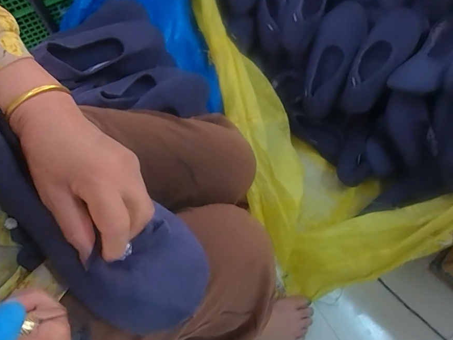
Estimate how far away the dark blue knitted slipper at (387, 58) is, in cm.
71.9
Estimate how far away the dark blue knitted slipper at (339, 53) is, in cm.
76.9
